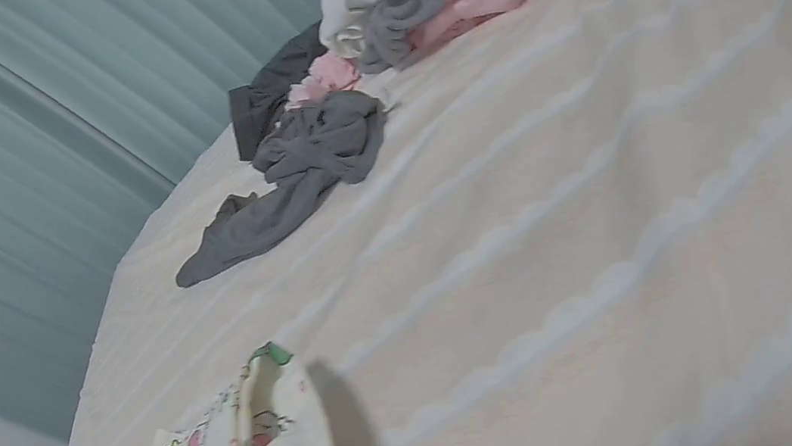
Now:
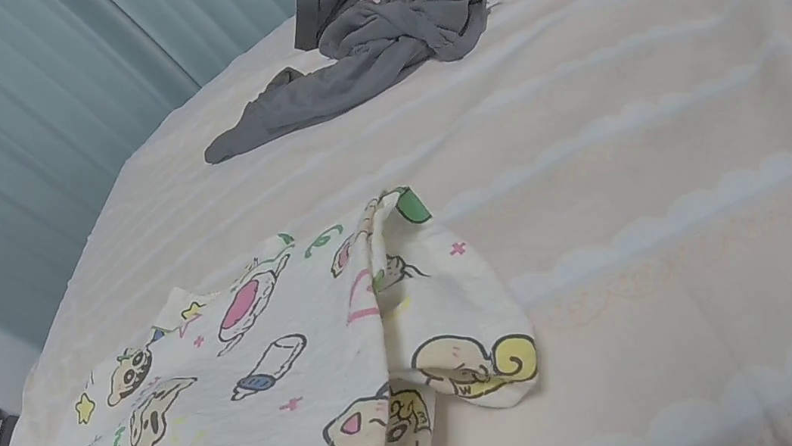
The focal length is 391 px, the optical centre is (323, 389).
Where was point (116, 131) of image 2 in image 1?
[104, 234]
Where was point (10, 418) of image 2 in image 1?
out of view
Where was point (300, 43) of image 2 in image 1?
[243, 154]
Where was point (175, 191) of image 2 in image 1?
[157, 313]
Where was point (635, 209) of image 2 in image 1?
[473, 358]
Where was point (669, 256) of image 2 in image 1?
[493, 406]
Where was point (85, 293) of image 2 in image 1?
[95, 408]
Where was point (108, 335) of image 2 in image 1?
out of view
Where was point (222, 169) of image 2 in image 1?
[191, 294]
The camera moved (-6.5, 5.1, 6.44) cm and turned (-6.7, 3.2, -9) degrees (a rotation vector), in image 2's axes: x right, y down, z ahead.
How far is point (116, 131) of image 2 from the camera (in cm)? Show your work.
In image 1: (104, 234)
Lens distortion: too large to triangulate
Estimated depth: about 125.4 cm
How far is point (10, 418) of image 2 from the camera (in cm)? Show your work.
In image 1: out of view, so can't triangulate
Estimated depth: about 167.6 cm
